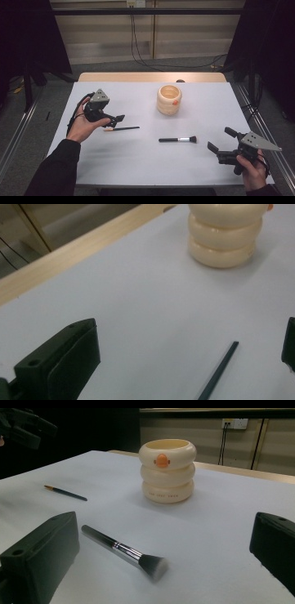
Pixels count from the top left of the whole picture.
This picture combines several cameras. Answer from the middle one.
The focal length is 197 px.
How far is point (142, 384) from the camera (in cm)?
20.2
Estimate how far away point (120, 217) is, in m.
0.44
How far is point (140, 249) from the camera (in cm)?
33.4
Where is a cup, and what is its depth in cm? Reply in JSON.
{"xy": [225, 236], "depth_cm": 24.9}
